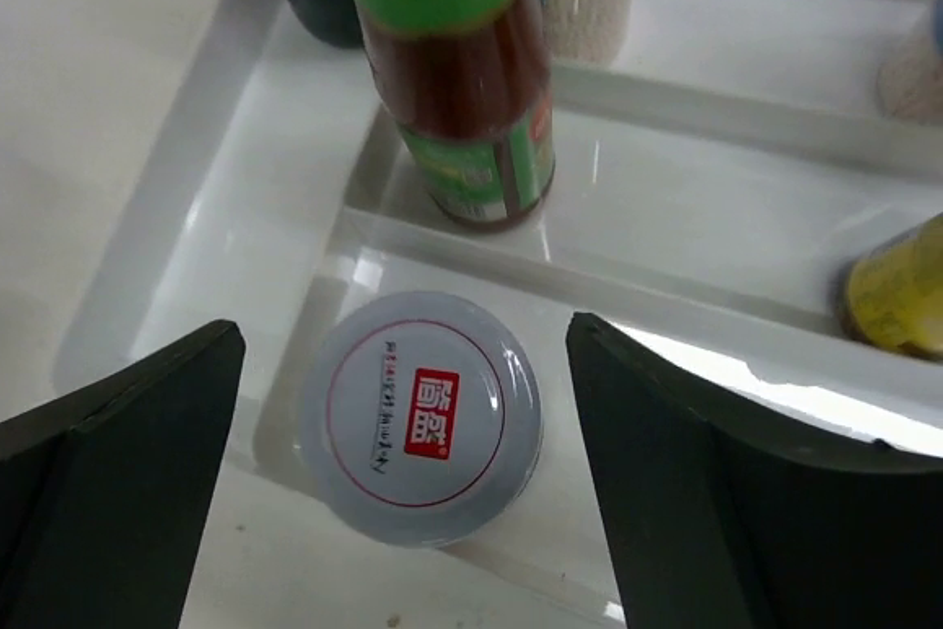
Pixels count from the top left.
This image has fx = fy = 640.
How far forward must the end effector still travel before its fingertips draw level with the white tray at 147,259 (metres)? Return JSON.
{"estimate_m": 0.10}
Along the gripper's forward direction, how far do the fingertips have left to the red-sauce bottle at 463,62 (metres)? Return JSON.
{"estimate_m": 0.05}
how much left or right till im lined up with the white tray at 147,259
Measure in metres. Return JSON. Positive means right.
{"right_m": -0.12}
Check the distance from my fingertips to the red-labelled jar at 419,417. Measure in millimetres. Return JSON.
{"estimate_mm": 20}
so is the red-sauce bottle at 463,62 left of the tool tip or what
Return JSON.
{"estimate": false}
